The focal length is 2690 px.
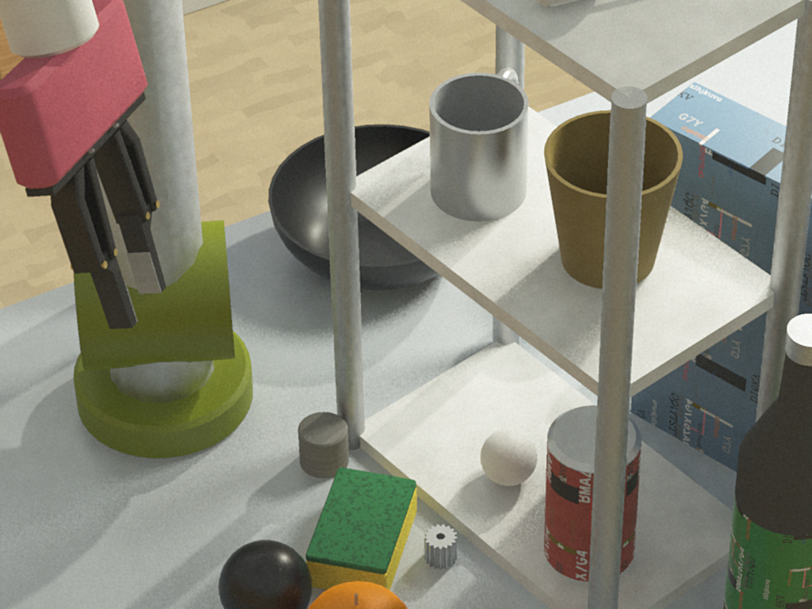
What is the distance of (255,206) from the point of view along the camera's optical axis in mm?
3546

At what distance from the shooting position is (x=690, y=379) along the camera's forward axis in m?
2.01

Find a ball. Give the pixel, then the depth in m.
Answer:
(508, 457), 1.981 m

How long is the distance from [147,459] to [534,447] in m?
0.30

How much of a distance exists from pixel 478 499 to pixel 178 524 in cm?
22.4

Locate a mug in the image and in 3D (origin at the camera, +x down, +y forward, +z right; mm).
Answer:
(479, 145), at (-107, 1816, 50)

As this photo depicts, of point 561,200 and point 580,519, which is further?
point 580,519

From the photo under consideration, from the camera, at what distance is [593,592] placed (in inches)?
72.96

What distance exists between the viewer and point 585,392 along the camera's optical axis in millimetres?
2101

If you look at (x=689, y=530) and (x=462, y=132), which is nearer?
(x=462, y=132)

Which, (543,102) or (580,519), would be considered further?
(543,102)

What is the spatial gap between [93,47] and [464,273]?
1.165 feet

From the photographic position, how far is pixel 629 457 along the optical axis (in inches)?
73.34

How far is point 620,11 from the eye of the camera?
1632 millimetres

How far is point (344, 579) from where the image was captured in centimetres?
193.8

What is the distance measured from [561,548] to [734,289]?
24.2 cm

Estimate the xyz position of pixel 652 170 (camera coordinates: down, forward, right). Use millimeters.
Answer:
(-90, 1810, 166)

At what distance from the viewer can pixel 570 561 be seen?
1922 millimetres

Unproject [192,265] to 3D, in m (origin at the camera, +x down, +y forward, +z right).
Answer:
(-0.029, 1.983, -0.158)
